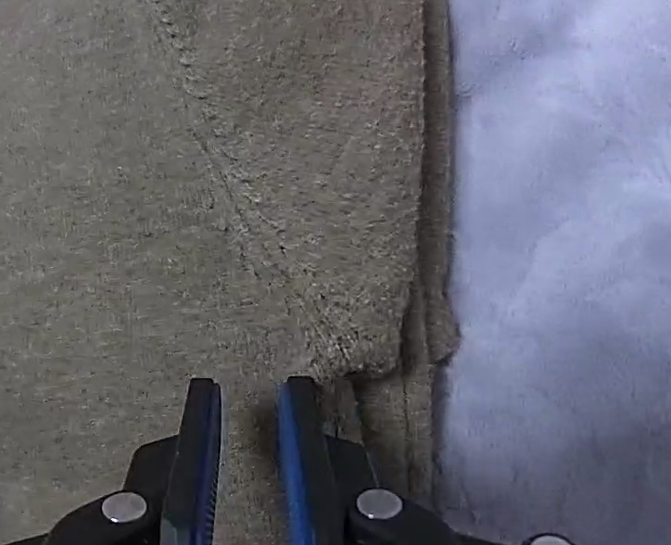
Let me know the depth of the folded olive-brown knit sweater at pixel x=156, y=195. In cm, please. Answer in a sentence. Answer: The camera depth at the folded olive-brown knit sweater at pixel x=156, y=195 is 15.6 centimetres.
The spot at x=96, y=218: less than 10 centimetres from camera? Answer: No
Distance from the spot at x=159, y=243 to the folded olive-brown knit sweater at pixel x=156, y=195 (cm)? Answer in a sentence. Answer: From the folded olive-brown knit sweater at pixel x=156, y=195 to the spot at x=159, y=243 it is 1.4 centimetres.
Using depth, how far is the spot at x=96, y=218 from the spot at x=132, y=186 (cm)? Answer in a sentence. Answer: The Euclidean distance from the spot at x=96, y=218 to the spot at x=132, y=186 measures 1.5 centimetres.
What's the depth to the spot at x=414, y=263 (cm)? Answer in a sentence. Answer: Seen from the camera, the spot at x=414, y=263 lies at a depth of 14.0 centimetres.
What depth would a depth sensor at the camera report for the spot at x=641, y=117 (cm)? Answer in a sentence. Answer: The camera sees the spot at x=641, y=117 at a depth of 14.6 centimetres.
